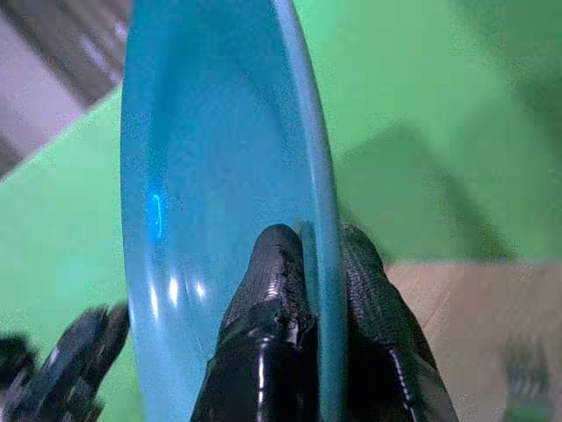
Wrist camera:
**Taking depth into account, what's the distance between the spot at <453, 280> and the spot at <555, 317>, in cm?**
Best guess: 12.5 cm.

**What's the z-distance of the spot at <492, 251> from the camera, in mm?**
Roughly 374 mm.

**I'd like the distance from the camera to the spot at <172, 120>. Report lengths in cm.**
Somewhere near 17.6 cm.

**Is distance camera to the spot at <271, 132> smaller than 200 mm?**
yep

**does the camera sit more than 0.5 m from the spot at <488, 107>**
nope

